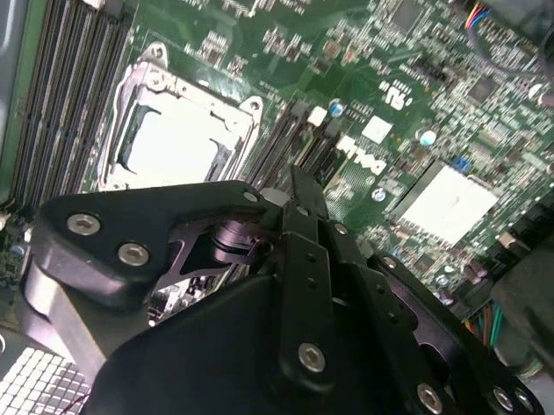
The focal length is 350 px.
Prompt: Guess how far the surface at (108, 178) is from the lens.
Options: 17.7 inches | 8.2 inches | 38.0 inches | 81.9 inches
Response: 8.2 inches

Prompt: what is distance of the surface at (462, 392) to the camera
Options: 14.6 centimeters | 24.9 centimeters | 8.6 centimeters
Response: 8.6 centimeters

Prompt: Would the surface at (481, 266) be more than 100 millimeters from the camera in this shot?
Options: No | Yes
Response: Yes

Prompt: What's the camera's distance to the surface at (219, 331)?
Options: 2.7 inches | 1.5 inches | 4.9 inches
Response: 2.7 inches

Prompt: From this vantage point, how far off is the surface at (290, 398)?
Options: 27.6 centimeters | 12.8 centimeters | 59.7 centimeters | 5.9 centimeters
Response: 5.9 centimeters

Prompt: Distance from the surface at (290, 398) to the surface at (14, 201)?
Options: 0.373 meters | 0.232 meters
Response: 0.232 meters

